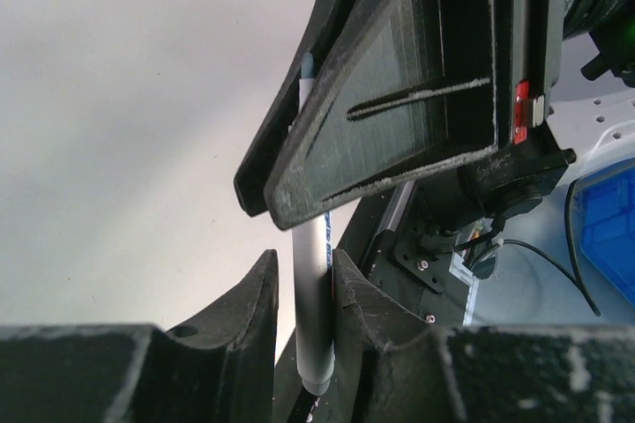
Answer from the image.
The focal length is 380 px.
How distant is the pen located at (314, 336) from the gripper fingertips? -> It's 3.5 cm.
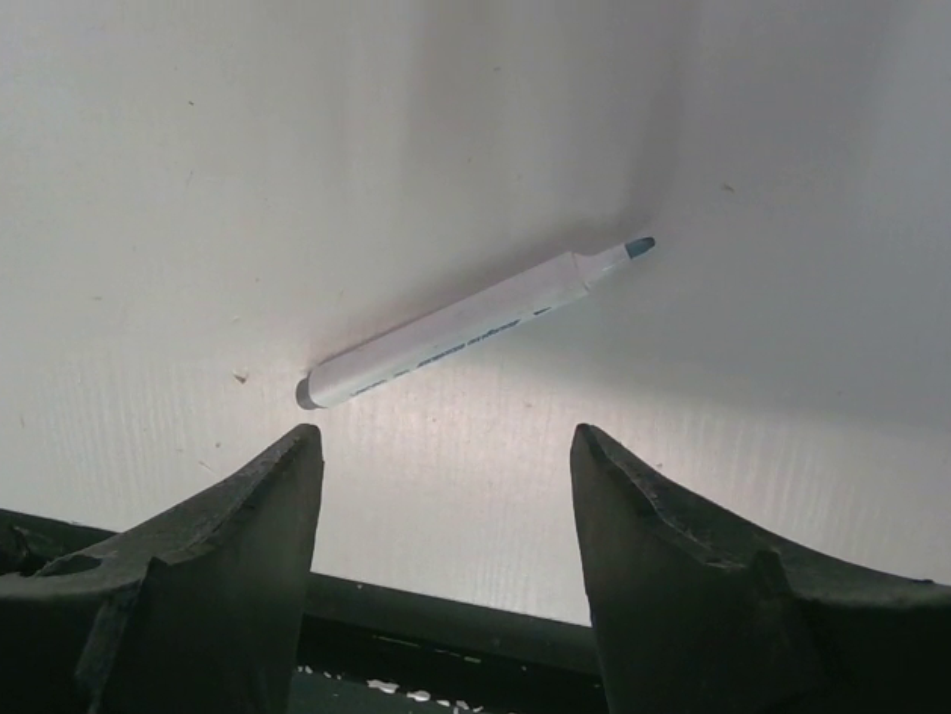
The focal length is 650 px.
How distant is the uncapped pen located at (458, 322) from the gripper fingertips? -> It's 4.4 cm.
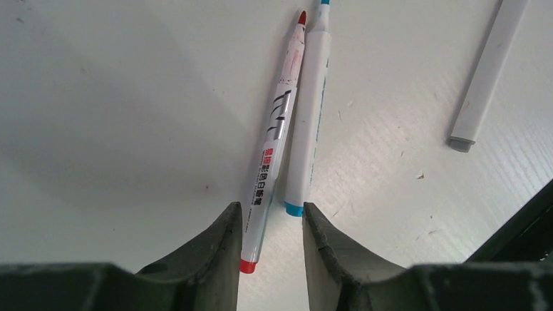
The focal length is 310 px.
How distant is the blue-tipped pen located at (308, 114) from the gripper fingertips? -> It's 5.0 cm.
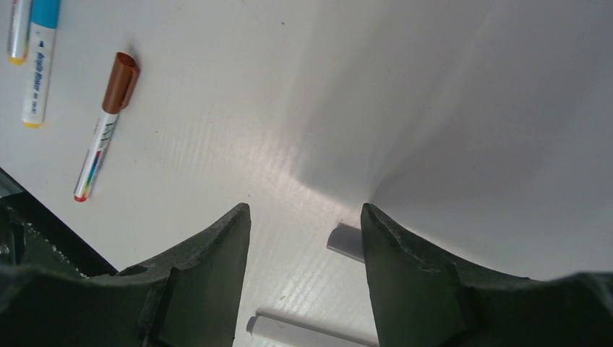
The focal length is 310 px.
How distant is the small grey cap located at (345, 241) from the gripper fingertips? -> It's 3.2 cm.
